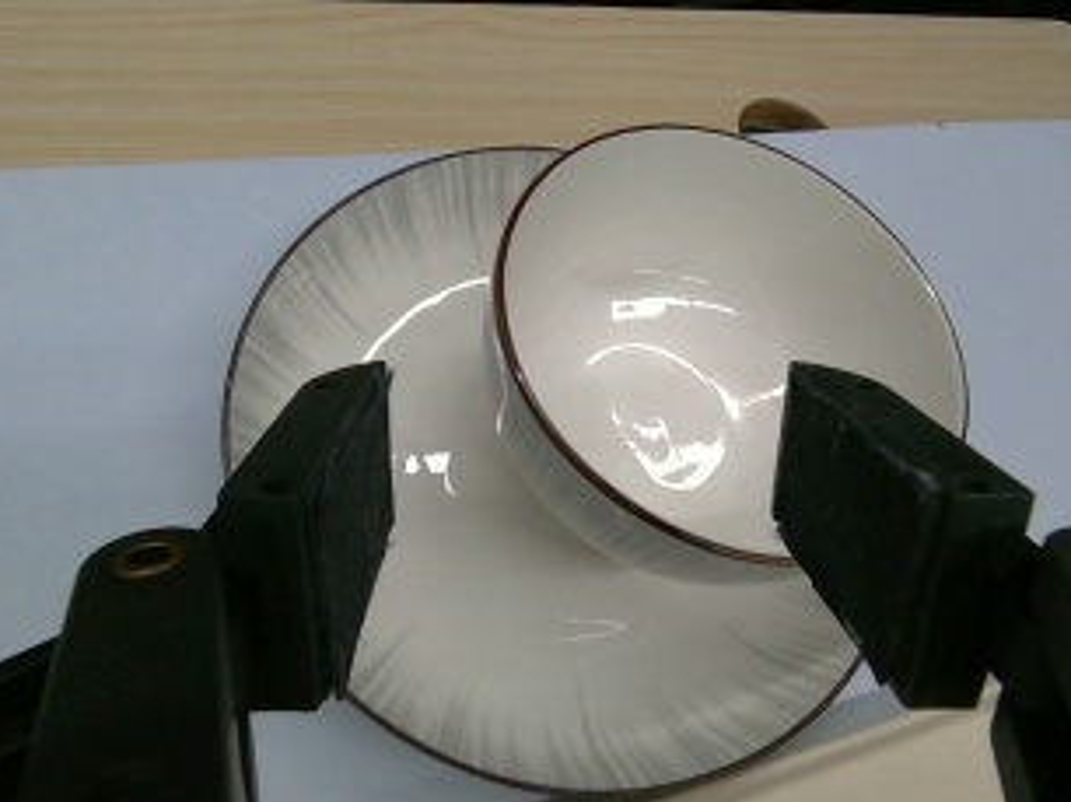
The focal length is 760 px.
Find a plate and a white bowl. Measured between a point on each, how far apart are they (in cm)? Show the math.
Plate: at (575, 674), depth ≈ 19.3 cm
White bowl: at (698, 267), depth ≈ 21.7 cm
Gap in the image plane ≈ 11.4 cm
Depth gap = 21.7 - 19.3 = 2.4 cm
Distance = √(gap in the image plane² + depth gap²) = √(11.4² + 2.4²) = 11.6 cm
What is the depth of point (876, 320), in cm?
19.6
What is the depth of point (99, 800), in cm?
4.7
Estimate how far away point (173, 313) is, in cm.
22.1
